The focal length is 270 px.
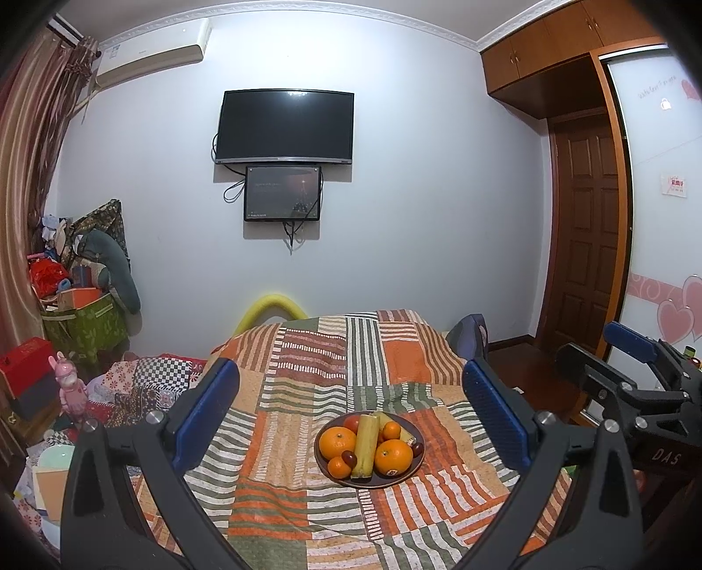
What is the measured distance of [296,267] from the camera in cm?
144.7

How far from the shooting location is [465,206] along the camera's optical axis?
1.612m

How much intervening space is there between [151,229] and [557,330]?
9.640 ft

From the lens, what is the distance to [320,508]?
28.3 centimetres

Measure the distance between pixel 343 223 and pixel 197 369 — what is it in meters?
1.036

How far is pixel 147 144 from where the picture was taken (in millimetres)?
1066

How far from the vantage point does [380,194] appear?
4.815 feet

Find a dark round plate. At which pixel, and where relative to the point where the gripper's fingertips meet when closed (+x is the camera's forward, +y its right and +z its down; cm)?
(406, 476), offset (20.1, 8.4, 26.4)

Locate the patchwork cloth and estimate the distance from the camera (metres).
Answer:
(307,386), 0.586 metres

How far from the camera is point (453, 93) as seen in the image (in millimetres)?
1418

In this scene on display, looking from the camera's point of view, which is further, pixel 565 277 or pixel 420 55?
pixel 565 277

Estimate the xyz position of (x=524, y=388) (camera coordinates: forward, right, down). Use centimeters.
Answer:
(145.4, 116.3, 71.6)

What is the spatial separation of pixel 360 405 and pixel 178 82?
6.161ft

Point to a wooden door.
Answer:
(584, 228)

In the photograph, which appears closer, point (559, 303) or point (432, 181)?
point (432, 181)

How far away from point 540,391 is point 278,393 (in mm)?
1745

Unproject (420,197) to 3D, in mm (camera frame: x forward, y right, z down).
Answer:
(1527, 412, -516)

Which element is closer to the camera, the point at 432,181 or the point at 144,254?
the point at 144,254

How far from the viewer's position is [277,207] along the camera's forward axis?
1280 millimetres

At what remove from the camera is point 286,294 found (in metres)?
1.466

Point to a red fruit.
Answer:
[352, 422]

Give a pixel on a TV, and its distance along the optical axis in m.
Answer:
[285, 127], 1.203 m
